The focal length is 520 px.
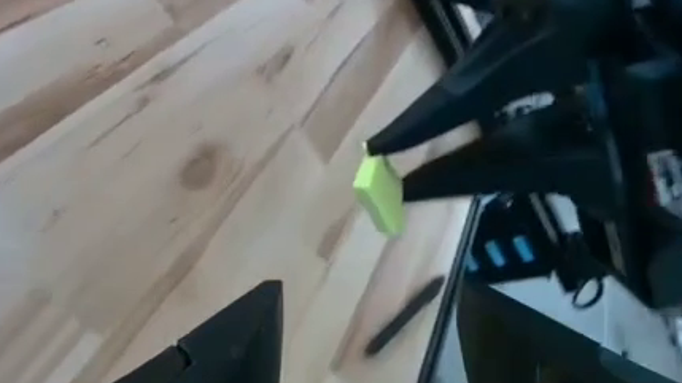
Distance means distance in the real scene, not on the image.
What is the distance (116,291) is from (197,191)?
77 millimetres

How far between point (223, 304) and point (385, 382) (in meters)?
0.164

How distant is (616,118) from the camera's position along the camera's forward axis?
174mm

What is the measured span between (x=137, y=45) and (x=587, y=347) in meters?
0.288

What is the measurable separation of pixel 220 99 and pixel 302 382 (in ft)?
0.625

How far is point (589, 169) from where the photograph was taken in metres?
0.181

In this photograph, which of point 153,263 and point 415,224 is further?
point 415,224

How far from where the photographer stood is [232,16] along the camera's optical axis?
363 millimetres

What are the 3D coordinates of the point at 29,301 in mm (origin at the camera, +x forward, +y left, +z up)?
(218, 136, -48)

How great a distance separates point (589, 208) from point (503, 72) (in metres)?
0.062

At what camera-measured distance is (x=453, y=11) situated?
2.100 ft

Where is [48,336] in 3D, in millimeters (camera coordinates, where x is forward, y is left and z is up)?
(221, 129, -64)

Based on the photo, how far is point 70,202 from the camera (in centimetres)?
24.3

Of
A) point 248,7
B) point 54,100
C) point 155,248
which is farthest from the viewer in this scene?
point 248,7

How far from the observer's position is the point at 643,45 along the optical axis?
166 millimetres

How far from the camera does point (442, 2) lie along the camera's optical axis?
62.7 centimetres

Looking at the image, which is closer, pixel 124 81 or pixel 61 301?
pixel 61 301

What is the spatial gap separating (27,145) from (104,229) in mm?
51

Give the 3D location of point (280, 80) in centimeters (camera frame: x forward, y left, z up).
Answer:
(38.6, 4.5, 8.2)

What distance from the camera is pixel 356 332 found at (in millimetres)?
379

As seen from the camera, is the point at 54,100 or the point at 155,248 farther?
the point at 155,248

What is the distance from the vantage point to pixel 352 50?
0.478 m

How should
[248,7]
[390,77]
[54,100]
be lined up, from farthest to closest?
1. [390,77]
2. [248,7]
3. [54,100]
